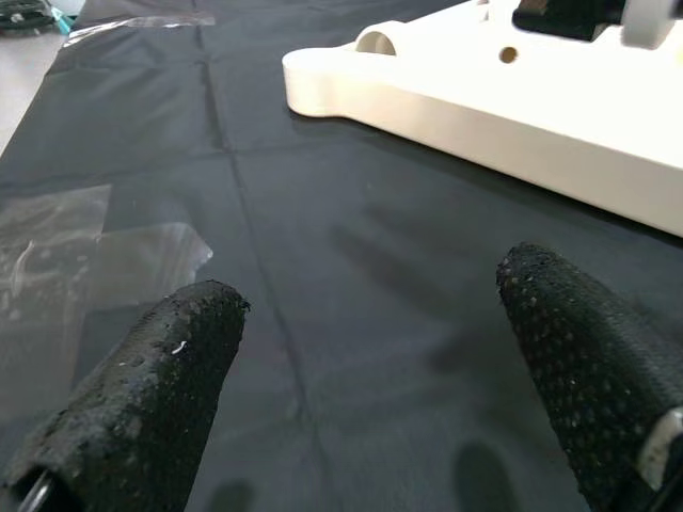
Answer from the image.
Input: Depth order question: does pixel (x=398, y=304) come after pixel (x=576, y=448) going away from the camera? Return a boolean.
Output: true
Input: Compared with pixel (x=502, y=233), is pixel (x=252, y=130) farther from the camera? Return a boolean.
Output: true
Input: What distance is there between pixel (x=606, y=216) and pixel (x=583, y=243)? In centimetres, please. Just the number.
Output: 3.3
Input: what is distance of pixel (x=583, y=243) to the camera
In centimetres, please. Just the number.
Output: 22.4
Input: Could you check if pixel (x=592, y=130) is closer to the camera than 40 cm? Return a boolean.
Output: true
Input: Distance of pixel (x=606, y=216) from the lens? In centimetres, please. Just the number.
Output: 24.2
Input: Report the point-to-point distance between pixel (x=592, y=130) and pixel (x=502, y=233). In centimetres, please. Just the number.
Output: 7.7
